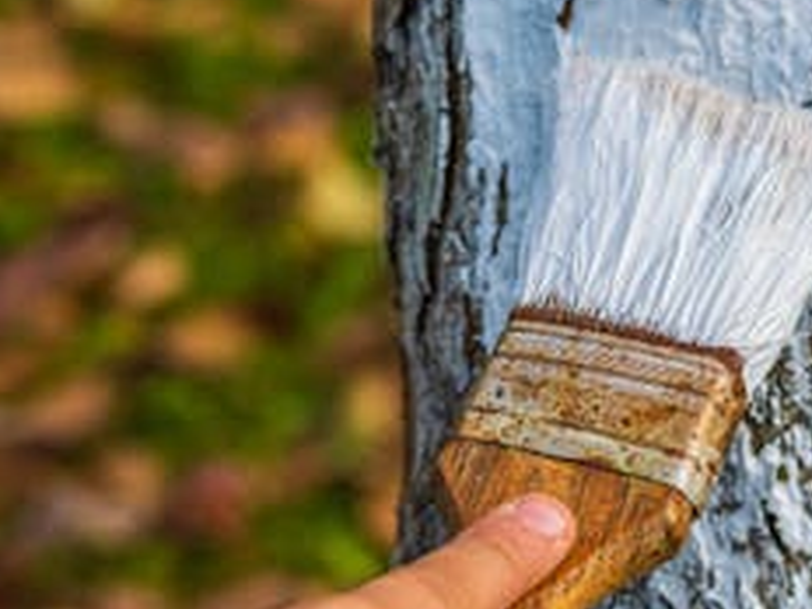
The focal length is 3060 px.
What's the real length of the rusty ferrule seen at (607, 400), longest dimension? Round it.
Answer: 5 cm.
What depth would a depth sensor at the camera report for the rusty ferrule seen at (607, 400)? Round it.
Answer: The camera is 61 cm from the rusty ferrule seen at (607, 400).
